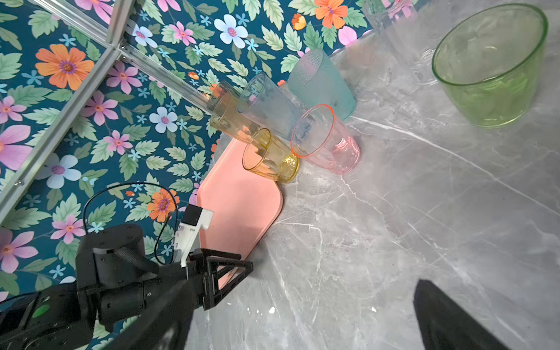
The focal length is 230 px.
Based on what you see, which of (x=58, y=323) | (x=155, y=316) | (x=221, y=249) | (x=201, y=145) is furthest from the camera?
(x=201, y=145)

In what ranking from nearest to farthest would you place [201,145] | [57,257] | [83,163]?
[57,257]
[83,163]
[201,145]

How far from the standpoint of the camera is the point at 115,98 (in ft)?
2.446

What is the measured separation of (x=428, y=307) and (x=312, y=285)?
0.274m

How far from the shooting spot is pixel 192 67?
0.767 meters

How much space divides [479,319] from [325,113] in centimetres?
27.9

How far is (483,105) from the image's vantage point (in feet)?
0.645

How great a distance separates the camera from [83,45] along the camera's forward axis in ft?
2.266

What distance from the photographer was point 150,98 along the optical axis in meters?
0.816

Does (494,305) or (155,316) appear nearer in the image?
(155,316)

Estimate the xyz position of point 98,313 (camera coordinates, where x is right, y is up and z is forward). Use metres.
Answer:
(-0.237, -0.170, 0.336)

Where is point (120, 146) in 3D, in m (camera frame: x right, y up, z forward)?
(-0.488, 0.084, 0.750)

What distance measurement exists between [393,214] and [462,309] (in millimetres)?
226

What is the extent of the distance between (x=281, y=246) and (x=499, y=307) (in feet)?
0.969

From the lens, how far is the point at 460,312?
72 millimetres

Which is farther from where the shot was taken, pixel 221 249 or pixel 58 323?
pixel 221 249

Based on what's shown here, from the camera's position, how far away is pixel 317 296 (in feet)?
1.060

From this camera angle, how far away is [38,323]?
297 millimetres

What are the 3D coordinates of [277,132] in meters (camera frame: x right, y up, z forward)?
(-0.002, 0.082, 0.458)

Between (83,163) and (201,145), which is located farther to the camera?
(201,145)

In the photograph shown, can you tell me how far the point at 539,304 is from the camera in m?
0.168

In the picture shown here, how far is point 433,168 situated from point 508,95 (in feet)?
0.336

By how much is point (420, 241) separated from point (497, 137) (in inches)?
5.38
